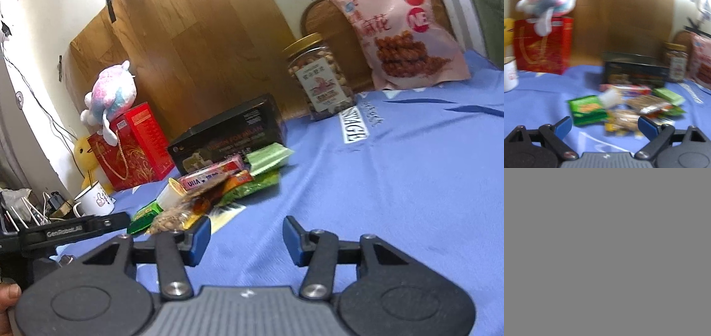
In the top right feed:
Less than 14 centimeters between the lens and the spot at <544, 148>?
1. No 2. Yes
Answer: 2. Yes
